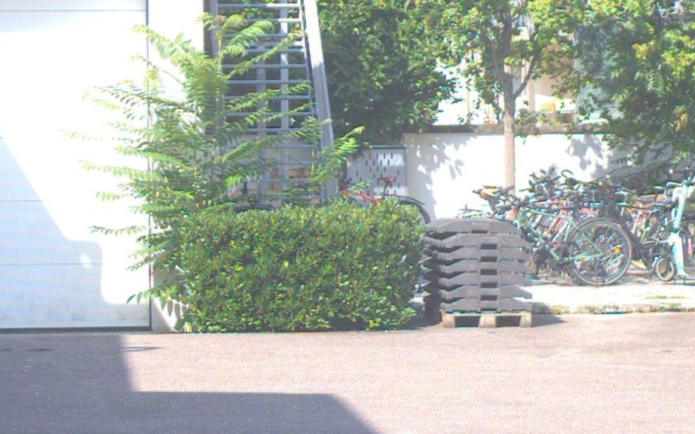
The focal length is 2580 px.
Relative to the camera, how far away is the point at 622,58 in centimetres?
3673

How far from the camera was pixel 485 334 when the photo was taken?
22.9m

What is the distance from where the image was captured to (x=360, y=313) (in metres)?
22.6

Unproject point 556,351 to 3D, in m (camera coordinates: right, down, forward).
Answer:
(1.73, 1.10, 21.37)

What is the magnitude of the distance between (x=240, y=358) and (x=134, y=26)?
584 centimetres

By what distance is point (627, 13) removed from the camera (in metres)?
30.5

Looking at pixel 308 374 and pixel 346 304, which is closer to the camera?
pixel 308 374

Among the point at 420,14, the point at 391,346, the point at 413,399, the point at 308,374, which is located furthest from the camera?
the point at 420,14

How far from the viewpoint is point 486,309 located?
23062 mm

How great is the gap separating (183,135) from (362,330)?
8.94 feet

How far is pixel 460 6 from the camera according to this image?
30842 mm

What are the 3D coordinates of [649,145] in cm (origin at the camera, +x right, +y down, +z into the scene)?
(392, -91, 3355)

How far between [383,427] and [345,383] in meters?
3.19

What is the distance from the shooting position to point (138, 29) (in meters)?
25.0

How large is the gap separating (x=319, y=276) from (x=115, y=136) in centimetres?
354

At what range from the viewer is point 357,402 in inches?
644

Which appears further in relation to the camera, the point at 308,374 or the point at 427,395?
the point at 308,374

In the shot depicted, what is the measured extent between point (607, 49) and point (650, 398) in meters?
17.7

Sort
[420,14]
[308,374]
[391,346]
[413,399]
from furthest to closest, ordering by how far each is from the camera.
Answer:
[420,14], [391,346], [308,374], [413,399]

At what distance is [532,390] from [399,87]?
1804cm

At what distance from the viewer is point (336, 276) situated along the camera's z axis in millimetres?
22463

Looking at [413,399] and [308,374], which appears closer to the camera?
[413,399]

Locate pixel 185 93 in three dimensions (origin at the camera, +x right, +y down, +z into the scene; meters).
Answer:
(-1.53, -1.16, 24.35)
